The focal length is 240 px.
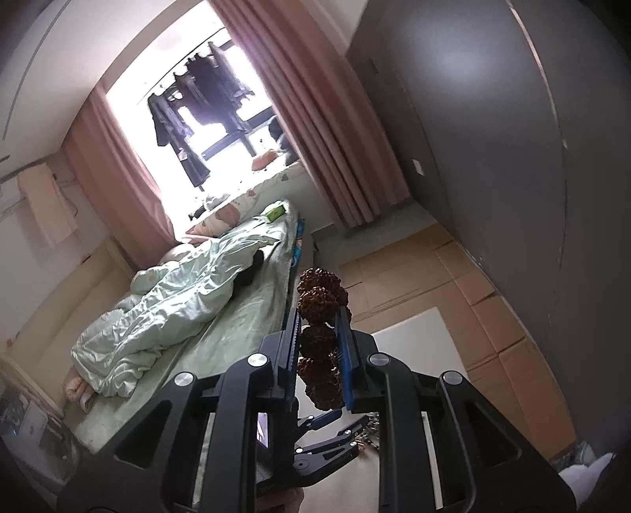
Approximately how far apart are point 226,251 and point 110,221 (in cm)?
192.6

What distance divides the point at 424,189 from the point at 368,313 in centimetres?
82.3

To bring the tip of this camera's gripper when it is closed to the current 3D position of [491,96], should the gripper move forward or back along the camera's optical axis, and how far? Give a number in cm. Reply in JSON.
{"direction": "forward", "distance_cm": 23.2}

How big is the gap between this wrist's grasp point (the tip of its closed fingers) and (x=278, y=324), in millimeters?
711

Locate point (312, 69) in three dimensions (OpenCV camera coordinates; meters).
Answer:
(-0.026, -1.184, 1.234)

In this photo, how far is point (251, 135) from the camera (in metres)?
2.46

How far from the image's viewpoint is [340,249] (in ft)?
5.68

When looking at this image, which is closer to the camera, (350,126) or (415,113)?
(415,113)

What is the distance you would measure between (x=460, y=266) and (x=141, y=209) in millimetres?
2359

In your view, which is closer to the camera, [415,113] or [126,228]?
[415,113]

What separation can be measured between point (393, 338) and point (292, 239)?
996 millimetres

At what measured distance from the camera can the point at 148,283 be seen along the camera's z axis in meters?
1.39

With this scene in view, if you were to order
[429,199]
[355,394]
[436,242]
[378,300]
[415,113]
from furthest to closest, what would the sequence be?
[429,199]
[436,242]
[378,300]
[415,113]
[355,394]

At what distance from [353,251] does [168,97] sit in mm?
2336

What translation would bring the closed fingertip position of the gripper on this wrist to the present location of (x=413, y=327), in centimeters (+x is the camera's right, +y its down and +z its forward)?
(17.8, 10.0, 27.8)

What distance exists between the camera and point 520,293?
599 mm

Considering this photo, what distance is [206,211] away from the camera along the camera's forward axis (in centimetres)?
229.4

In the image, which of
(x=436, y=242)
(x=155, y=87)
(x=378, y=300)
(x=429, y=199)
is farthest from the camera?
(x=155, y=87)

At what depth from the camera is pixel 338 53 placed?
121.4cm

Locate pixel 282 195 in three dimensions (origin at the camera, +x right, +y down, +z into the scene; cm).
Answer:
(-25.7, -44.3, 180.7)

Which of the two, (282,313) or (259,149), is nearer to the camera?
(282,313)

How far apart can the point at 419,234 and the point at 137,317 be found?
68.57 inches

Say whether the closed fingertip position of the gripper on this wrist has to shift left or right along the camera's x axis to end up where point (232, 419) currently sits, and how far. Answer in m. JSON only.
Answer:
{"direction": "left", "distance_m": 0.024}

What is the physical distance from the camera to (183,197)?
2.47m

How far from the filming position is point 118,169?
4.920 ft

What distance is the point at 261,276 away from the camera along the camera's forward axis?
37.10 inches

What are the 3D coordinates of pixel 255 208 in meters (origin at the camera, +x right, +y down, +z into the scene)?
(-0.479, -0.355, 1.865)
